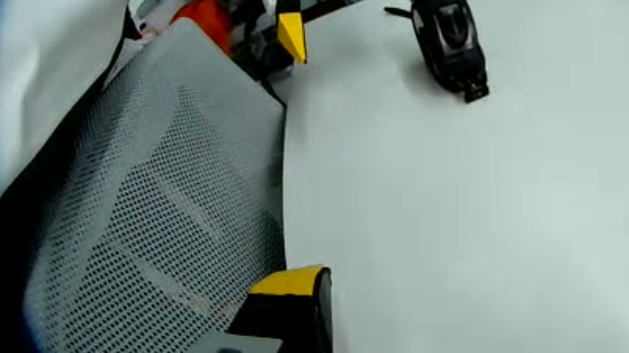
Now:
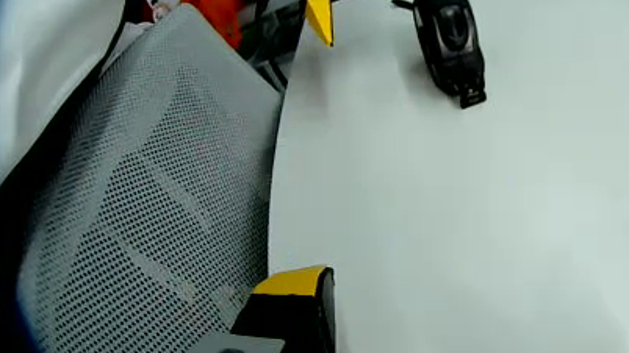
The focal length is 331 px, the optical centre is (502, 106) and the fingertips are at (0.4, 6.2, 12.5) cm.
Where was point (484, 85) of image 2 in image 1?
[486, 80]
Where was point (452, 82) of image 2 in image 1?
[455, 78]
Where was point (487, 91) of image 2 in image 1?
[489, 86]
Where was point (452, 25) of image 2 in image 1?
[453, 23]
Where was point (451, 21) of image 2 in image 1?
[451, 19]
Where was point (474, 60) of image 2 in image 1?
[475, 56]
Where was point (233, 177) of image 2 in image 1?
[242, 186]
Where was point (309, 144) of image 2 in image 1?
[315, 151]
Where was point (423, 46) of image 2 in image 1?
[422, 46]
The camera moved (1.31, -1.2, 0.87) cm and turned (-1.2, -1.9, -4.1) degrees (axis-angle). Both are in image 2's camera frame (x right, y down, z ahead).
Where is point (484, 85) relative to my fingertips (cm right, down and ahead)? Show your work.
In image 1: (486, 80)
Lens distortion: small
Without the rotation = (486, 80) rotated by (1.2, 1.9, 4.1) degrees = (499, 72)
Disparity in x = 499 - 484 = 15 px
Pixels from centre = 499 - 502 = -3 px
Depth = (focal length · move right - pixels from centre · move ahead) / disparity = (331 · 1.31 - (-3) · 0.87) / 15 = (433.61 - (-2.61)) / 15 = 436.22 / 15 = 29.1 cm
Right of the camera = (x - centre x) · depth / focal length = (484 - 502) · 29.1 / 331 = -1.6 cm
Down from the camera = (y - centre y) · depth / focal length = (85 - 106) · 29.1 / 331 = -1.8 cm
Offset = (right, down, depth) - fingertips = (-1.6, -1.8, 29.1) - (0.4, 6.2, 12.5) = (-2.0, -8.0, 16.6) cm
Would closing now pinch that exact spot? no
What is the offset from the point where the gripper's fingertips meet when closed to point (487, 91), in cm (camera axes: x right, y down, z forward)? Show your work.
In image 1: (489, 86)
Lens distortion: small
Without the rotation = (489, 86) rotated by (1.2, 1.9, 4.1) degrees = (502, 79)
Disparity in x = 502 - 487 = 15 px
Pixels from centre = 502 - 502 = 0 px
Depth = (focal length · move right - pixels from centre · move ahead) / disparity = (331 · 1.31 - 0 · 0.87) / 15 = (433.61 - 0) / 15 = 433.61 / 15 = 28.9 cm
Right of the camera = (x - centre x) · depth / focal length = (487 - 502) · 28.9 / 331 = -1.3 cm
Down from the camera = (y - centre y) · depth / focal length = (91 - 106) · 28.9 / 331 = -1.3 cm
Offset = (right, down, depth) - fingertips = (-1.3, -1.3, 28.9) - (0.4, 6.2, 12.5) = (-1.7, -7.5, 16.4) cm
Would closing now pinch that exact spot? no
